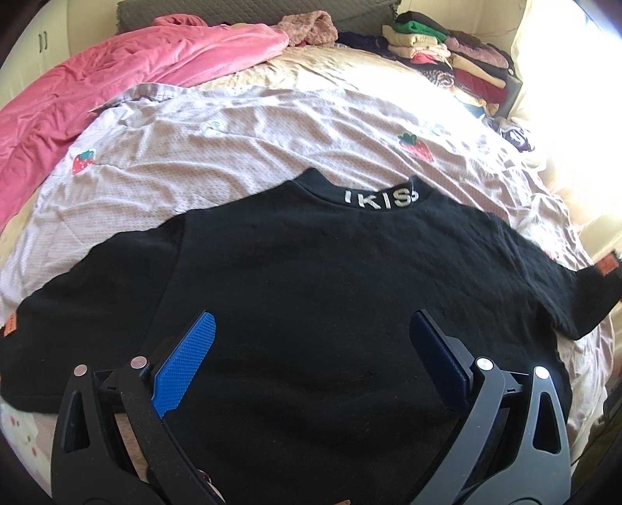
**Compute the norm of the vector from pixel column 215, row 236 to the bed seen at column 271, row 128. Use cm. Round it.**
19 cm

**Compute the norm of the vector from pixel column 163, row 122 to the black sweater seen at column 331, row 272. Use cm. Round it.**
34 cm

**Compute the norm of the vector from pixel column 289, row 222 to pixel column 332, row 161. Use cm. Round it.**
12 cm

**Compute the norm of the vector from pixel column 386, row 426 to pixel column 267, row 148. Use cm. Round it.**
30 cm

**Range to the black sweater seen at column 331, row 272, in cm? Round it.**
18 cm

**What's the camera's distance to the bed seen at column 271, row 128, in cm? Round it.**
29 cm

**Estimate the distance from the camera to pixel column 165, row 262. Use cm. Round it.**
16 cm

